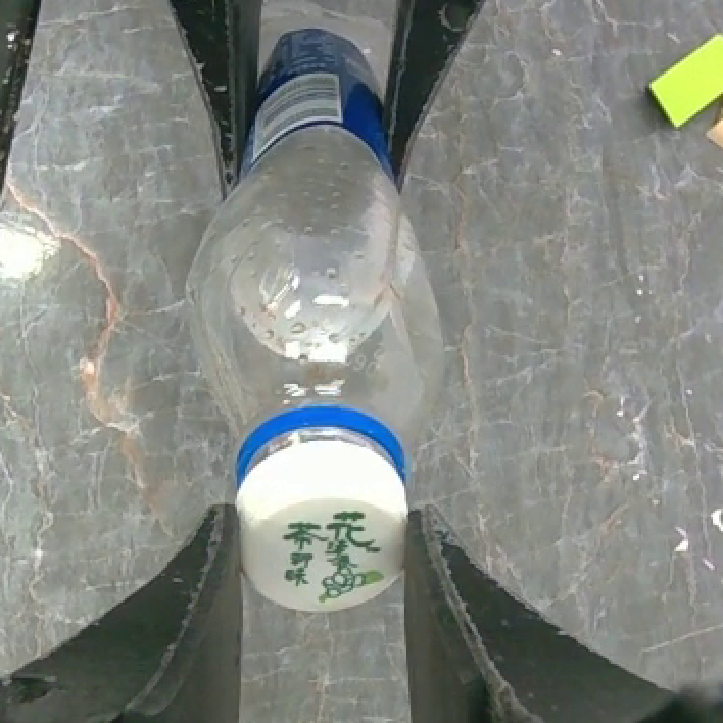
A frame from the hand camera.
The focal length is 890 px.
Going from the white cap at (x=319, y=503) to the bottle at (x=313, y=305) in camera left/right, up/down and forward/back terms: 2 millimeters to the left, 37 millimeters up and 36 millimeters forward.
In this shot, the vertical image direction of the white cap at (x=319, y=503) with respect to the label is down.
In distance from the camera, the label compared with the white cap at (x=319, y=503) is farther.
